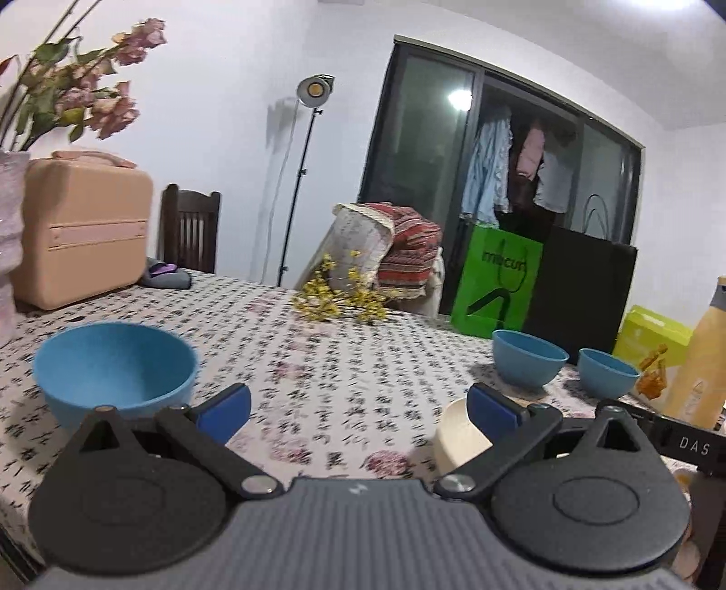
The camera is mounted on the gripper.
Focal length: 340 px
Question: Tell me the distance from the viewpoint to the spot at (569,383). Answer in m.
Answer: From the look of it, the spot at (569,383) is 0.62 m from the camera.

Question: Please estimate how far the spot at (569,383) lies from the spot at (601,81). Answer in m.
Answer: The distance separating the spot at (569,383) and the spot at (601,81) is roughly 3.00 m.

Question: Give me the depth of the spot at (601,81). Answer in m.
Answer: The distance between the lens and the spot at (601,81) is 1.93 m.

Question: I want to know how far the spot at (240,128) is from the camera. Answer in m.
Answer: From the look of it, the spot at (240,128) is 1.41 m from the camera.

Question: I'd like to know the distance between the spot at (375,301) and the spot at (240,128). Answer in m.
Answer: The real-world distance between the spot at (375,301) and the spot at (240,128) is approximately 1.21 m.

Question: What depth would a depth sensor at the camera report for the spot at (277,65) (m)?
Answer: The spot at (277,65) lies at roughly 1.56 m from the camera.

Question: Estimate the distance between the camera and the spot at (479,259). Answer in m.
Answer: The distance between the lens and the spot at (479,259) is 0.81 m.

